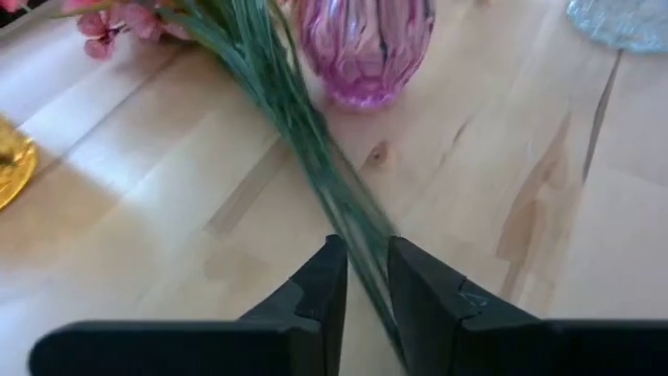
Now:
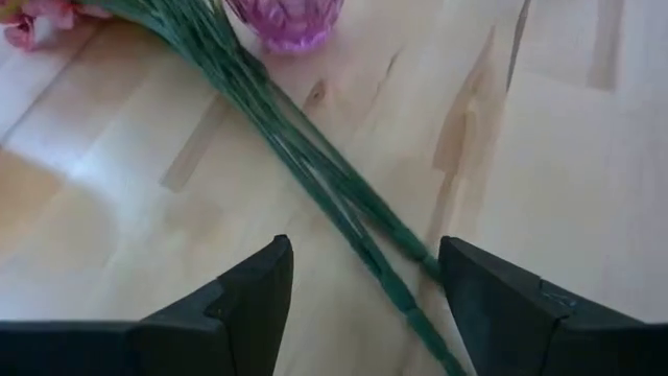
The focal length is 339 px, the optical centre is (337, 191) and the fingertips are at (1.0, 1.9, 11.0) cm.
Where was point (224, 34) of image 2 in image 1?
[297, 81]
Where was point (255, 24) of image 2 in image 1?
[326, 77]
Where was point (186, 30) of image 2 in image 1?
[263, 69]
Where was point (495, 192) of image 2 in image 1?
[566, 296]
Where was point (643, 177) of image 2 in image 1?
out of view
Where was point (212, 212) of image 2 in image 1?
[253, 265]
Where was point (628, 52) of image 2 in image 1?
out of view
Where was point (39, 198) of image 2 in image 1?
[87, 219]
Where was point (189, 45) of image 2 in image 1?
[264, 84]
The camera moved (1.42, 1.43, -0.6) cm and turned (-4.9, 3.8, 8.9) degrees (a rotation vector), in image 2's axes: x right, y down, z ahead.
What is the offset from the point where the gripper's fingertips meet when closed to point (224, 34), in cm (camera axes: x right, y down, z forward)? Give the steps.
In image 1: (297, 81)
Lens distortion: small
Corrected for the turn = (297, 81) rotated by (4.9, -3.8, -8.9) degrees = (253, 56)
Disparity in x = 253 - 224 = 29 px
Pixels from centre = 253 - 337 = -84 px
Depth = (focal length * move right - pixels from centre * move ahead) / disparity = (339 * 1.42 - (-84) * (-0.6)) / 29 = (481.38 - 50.4) / 29 = 430.98 / 29 = 14.9 cm
Right of the camera = (x - centre x) * depth / focal length = (224 - 337) * 14.9 / 339 = -5.0 cm
Down from the camera = (y - centre y) * depth / focal length = (34 - 191) * 14.9 / 339 = -6.9 cm
From the fingertips = (right, down, depth) - fingertips = (-5.0, -6.9, 14.9) - (1.0, 1.9, 11.0) = (-6.0, -8.8, 3.9) cm
Is that point where the fingertips would close? no
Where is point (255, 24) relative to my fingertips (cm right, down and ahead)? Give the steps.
In image 1: (326, 77)
Lens distortion: small
Corrected for the turn = (326, 77) rotated by (4.9, -3.8, -8.9) degrees = (282, 48)
Disparity in x = 282 - 255 = 27 px
Pixels from centre = 282 - 337 = -55 px
Depth = (focal length * move right - pixels from centre * move ahead) / disparity = (339 * 1.42 - (-55) * (-0.6)) / 27 = (481.38 - 33) / 27 = 448.38 / 27 = 16.6 cm
Right of the camera = (x - centre x) * depth / focal length = (255 - 337) * 16.6 / 339 = -4.0 cm
Down from the camera = (y - centre y) * depth / focal length = (24 - 191) * 16.6 / 339 = -8.2 cm
From the fingertips = (right, down, depth) - fingertips = (-4.0, -8.2, 16.6) - (1.0, 1.9, 11.0) = (-5.0, -10.1, 5.6) cm
Is that point where the fingertips would close? no
